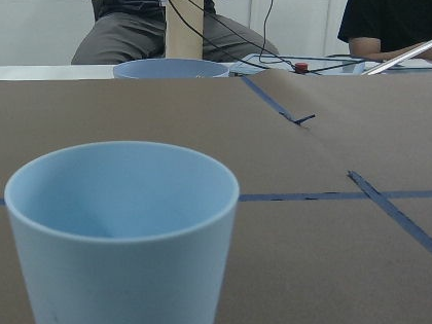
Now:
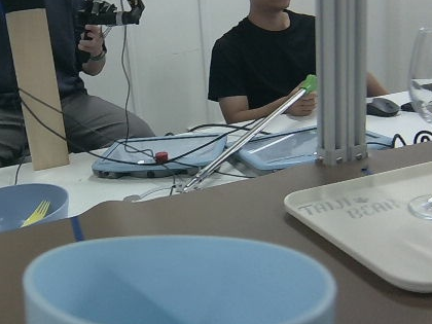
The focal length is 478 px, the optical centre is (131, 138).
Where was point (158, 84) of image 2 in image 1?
[276, 27]
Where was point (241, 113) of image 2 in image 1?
[372, 55]
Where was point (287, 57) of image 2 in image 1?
out of view
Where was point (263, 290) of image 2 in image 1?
out of view
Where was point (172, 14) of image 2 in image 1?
out of view
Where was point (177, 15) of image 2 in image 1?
out of view
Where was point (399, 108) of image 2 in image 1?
out of view
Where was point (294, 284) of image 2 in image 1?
out of view
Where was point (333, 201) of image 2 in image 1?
out of view
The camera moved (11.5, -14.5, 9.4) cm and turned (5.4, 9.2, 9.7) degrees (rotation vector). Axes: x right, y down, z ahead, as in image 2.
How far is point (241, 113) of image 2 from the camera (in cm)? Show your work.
In image 1: (372, 55)
Lens distortion: small
With the camera's turn undone = (372, 55) rotated by (-5.4, -9.2, -9.7) degrees = (268, 74)
Disparity in y = 74 - 113 = -39 px
Pixels from centre = 74 - 138 = -64 px
Depth = (focal length * move down - pixels from centre * move ahead) / disparity = (478 * (-14.5) - (-64) * 9.4) / (-39) = (-6931 - (-601.6)) / (-39) = -6329.4 / (-39) = 162.3 cm
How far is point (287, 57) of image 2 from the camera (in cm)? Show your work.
In image 1: out of view, so can't triangulate
Depth ≈ 166.1 cm
